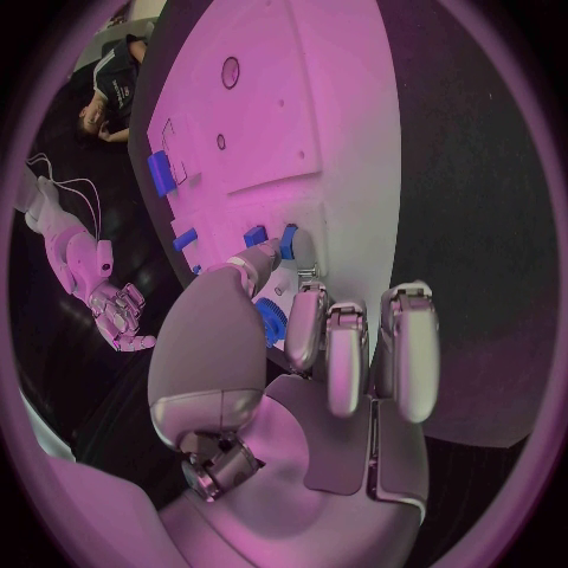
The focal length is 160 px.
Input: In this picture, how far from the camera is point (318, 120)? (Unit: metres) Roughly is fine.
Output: Around 0.08 metres
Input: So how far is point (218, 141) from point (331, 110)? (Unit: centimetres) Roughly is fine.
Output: Around 11 centimetres
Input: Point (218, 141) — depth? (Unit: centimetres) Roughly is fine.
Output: Around 13 centimetres
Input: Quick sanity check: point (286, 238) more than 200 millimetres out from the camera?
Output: No
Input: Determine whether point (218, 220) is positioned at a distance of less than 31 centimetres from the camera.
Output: Yes
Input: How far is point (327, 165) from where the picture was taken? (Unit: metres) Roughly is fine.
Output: Around 0.10 metres
